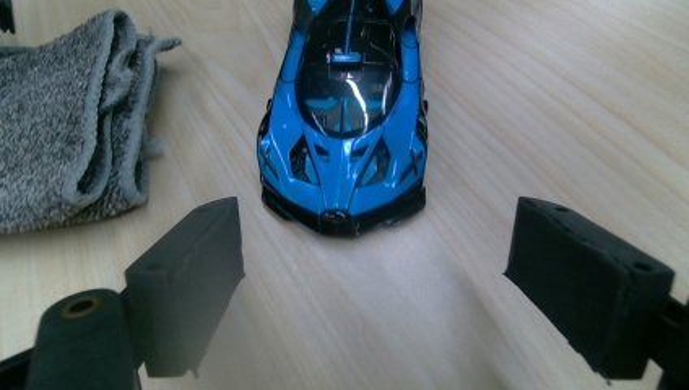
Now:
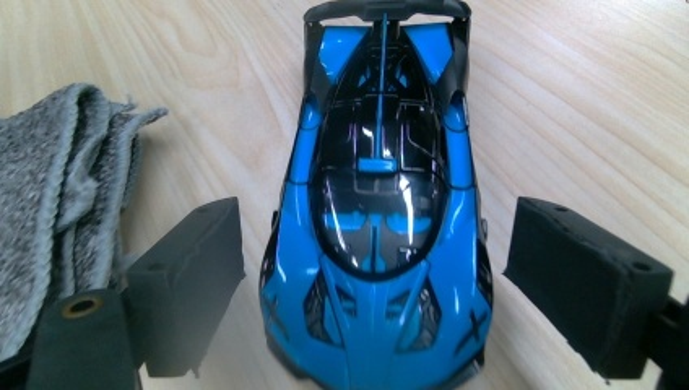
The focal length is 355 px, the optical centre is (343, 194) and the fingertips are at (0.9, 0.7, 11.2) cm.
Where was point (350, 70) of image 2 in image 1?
[329, 5]
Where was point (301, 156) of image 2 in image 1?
[290, 65]
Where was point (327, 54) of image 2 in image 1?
out of view
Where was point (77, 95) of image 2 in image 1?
[113, 15]
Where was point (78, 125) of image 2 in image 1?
[114, 39]
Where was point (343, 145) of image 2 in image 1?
[321, 48]
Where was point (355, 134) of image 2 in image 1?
[330, 40]
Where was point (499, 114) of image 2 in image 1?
[450, 48]
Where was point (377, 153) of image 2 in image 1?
[346, 51]
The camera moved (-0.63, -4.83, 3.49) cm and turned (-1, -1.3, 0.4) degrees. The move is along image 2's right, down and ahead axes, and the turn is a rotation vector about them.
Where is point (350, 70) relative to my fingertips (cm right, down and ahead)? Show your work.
In image 1: (329, 5)
Lens distortion: small
Without the rotation = (329, 5) rotated by (1, 1.3, -0.4) degrees = (336, -3)
Parallax in y = -3 − 70 = -73 px
Pixels from centre = -3 − 194 = -197 px
Depth = (focal length × move down − pixels from centre × move ahead) ÷ parallax = (355 × (-4.83) − (-197) × 3.49) ÷ (-73) = (-1714.65 − (-687.53)) ÷ (-73) = -1027.12 ÷ (-73) = 14.1 cm
Right of the camera = (x − centre x) × depth ÷ focal length = (350 − 343) × 14.1 ÷ 355 = 0.3 cm
Down from the camera = (y − centre y) × depth ÷ focal length = (70 − 194) × 14.1 ÷ 355 = -4.9 cm
Offset = (right, down, depth) − fingertips = (0.3, -4.9, 14.1) − (0.9, 0.7, 11.2) = (-0.6, -5.6, 2.9) cm
Between the fingers? no
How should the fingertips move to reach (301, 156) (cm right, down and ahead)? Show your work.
In image 1: (290, 65)
Lens distortion: small
Without the rotation = (290, 65) rotated by (1, 1.3, -0.4) degrees = (297, 59)
Parallax in y = 59 − 156 = -97 px
Pixels from centre = 59 − 194 = -135 px
Depth = (focal length × move down − pixels from centre × move ahead) ÷ parallax = (355 × (-4.83) − (-135) × 3.49) ÷ (-97) = (-1714.65 − (-471.15)) ÷ (-97) = -1243.5 ÷ (-97) = 12.8 cm
Right of the camera = (x − centre x) × depth ÷ focal length = (301 − 343) × 12.8 ÷ 355 = -1.5 cm
Down from the camera = (y − centre y) × depth ÷ focal length = (156 − 194) × 12.8 ÷ 355 = -1.4 cm
Offset = (right, down, depth) − fingertips = (-1.5, -1.4, 12.8) − (0.9, 0.7, 11.2) = (-2.4, -2.1, 1.6) cm
Between the fingers? no
